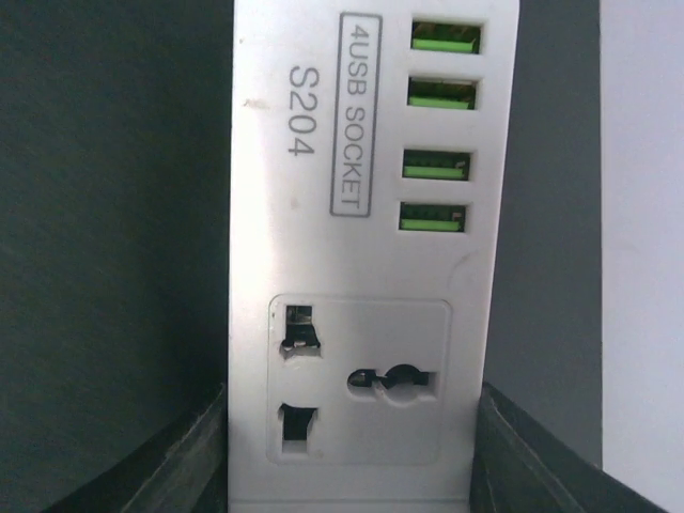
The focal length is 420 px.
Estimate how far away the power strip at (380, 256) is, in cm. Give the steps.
True size ≈ 4.8 cm
Opposite edges: (230, 254), (493, 258)
Size in the image = sqrt((493 - 230)^2 + (258 - 254)^2) = 263 px
Depth = focal length * true size / size in the image = 420 * 4.8 / 263 = 7.7 cm
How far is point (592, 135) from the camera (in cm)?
19.6
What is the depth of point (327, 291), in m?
0.07
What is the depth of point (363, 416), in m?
0.08
